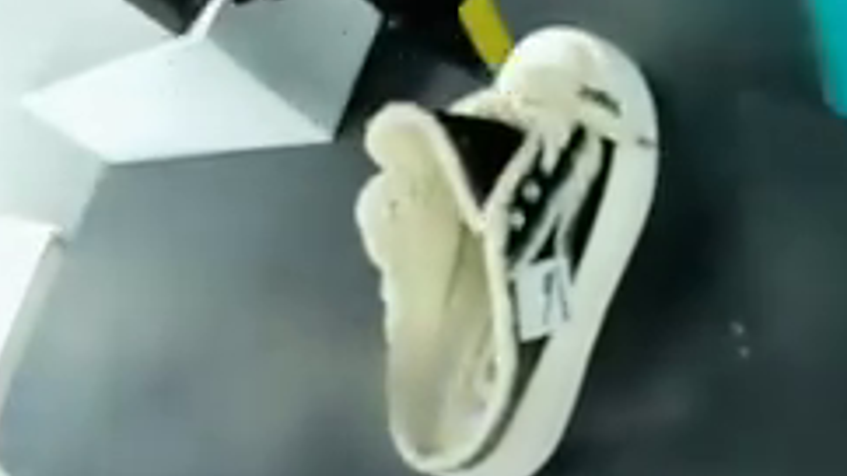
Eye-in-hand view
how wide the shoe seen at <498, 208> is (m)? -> It measures about 0.135 meters.
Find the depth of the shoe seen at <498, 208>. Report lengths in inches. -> Close to 12.7 inches.
